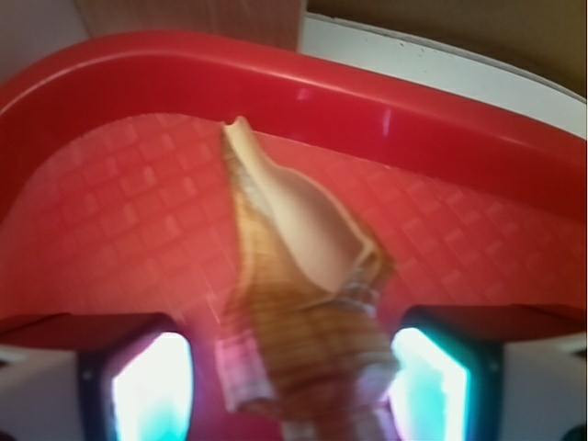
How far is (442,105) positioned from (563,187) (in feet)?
0.141

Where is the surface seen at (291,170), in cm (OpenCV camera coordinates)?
(0.3, -1.5, 8.4)

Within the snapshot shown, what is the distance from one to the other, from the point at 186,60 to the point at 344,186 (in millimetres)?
54

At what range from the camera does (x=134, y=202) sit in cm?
8.0

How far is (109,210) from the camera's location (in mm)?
78

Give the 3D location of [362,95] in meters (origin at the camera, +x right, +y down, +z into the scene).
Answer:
(0.021, -0.033, 0.076)

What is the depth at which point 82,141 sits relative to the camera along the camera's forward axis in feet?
0.277

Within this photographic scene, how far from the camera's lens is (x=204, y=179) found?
0.272ft

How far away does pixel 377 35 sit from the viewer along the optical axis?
115 millimetres

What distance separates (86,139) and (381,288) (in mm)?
90

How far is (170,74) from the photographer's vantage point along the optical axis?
3.17 inches

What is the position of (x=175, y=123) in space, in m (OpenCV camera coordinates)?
(-0.031, -0.030, 0.088)

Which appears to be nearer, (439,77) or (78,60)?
(78,60)

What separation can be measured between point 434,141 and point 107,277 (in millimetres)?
90

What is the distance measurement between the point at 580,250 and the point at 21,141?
0.162 meters

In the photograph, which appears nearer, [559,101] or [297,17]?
[297,17]

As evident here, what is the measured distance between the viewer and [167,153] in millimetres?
85

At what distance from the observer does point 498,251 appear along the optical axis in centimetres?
8.0

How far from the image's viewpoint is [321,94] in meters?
0.077

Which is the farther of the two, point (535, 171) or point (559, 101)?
point (559, 101)

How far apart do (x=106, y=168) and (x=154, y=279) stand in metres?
0.035
